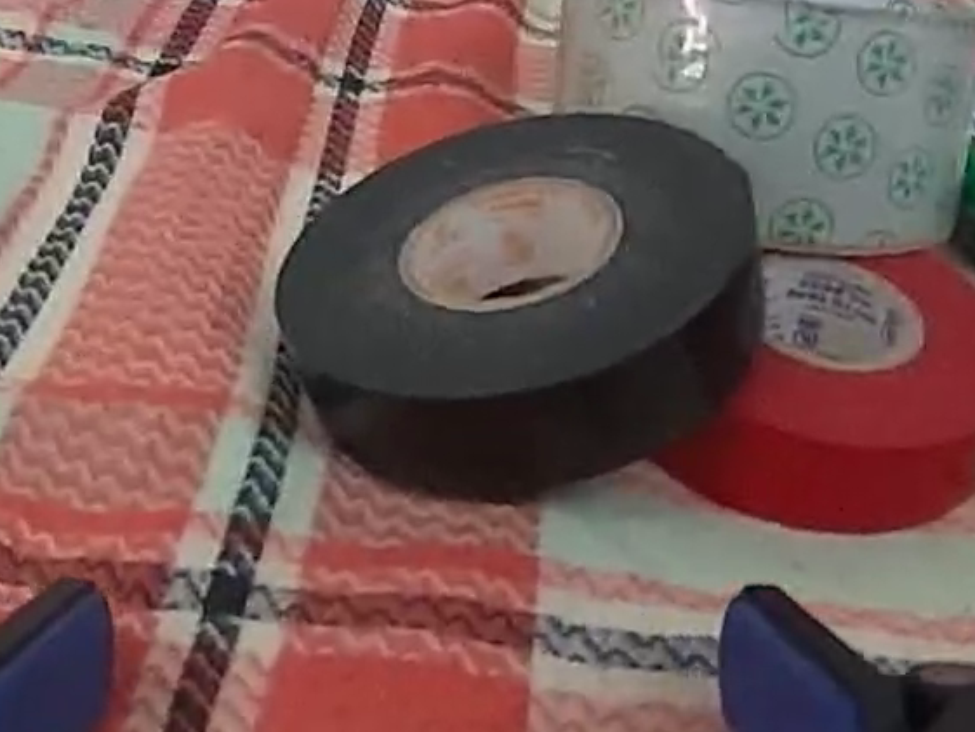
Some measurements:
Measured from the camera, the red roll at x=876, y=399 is 19 cm away.
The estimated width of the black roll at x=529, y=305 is 7 cm.
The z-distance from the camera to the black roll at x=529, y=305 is 18 cm.
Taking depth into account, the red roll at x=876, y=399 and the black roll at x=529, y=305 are 6 cm apart.
